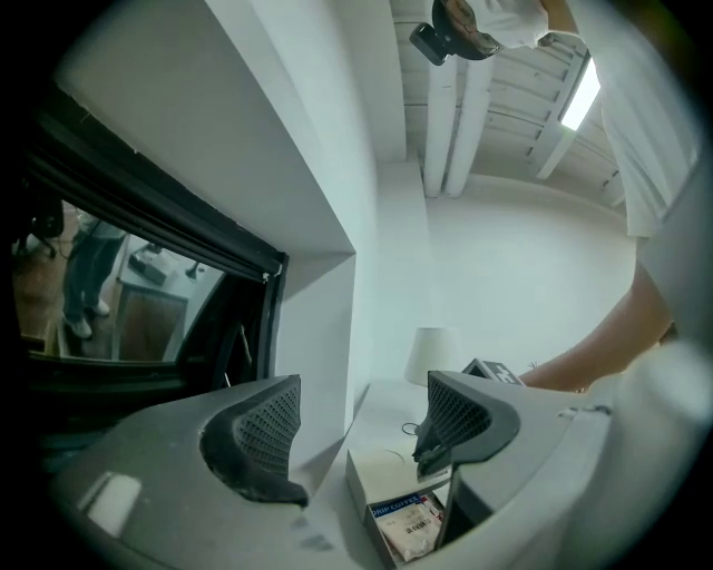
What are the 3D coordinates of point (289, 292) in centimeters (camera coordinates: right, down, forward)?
(-25.8, 2.5, 58.9)

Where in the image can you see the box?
[379, 473]

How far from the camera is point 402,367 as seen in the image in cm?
98.4

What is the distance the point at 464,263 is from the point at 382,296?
2.381 ft

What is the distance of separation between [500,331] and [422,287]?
71.0cm

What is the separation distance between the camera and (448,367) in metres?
0.402

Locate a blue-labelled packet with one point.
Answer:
(406, 522)

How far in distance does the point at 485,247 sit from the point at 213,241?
1663mm

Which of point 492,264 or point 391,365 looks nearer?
point 391,365

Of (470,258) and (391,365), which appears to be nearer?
(391,365)

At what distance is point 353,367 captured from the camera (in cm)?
53.4

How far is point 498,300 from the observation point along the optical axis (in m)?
1.075

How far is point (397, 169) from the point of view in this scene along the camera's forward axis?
134.0cm

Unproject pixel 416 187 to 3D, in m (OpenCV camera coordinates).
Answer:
(0.479, -0.835, 1.273)

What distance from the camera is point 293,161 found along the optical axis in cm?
22.5

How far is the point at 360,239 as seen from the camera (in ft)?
2.070

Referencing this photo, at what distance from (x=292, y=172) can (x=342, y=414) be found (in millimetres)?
635

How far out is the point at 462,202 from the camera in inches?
52.88

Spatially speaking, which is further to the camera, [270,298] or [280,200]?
[270,298]
